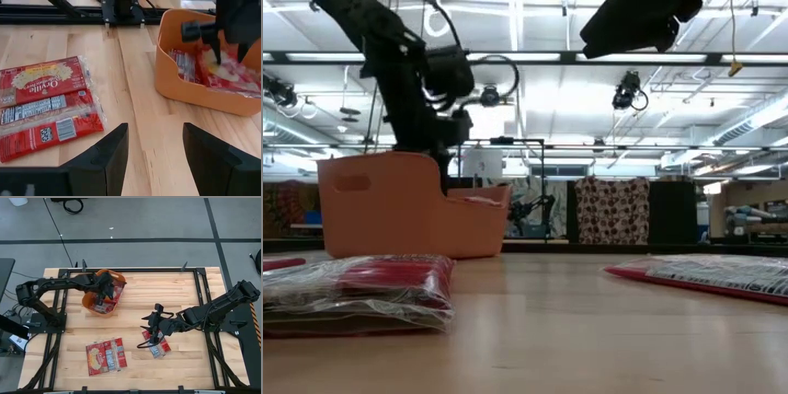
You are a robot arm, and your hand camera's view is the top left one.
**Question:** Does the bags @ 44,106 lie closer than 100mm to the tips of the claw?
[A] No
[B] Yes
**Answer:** A

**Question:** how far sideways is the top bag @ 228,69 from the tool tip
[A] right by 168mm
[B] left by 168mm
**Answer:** A

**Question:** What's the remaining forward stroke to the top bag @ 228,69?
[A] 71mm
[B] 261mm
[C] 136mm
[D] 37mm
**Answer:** B

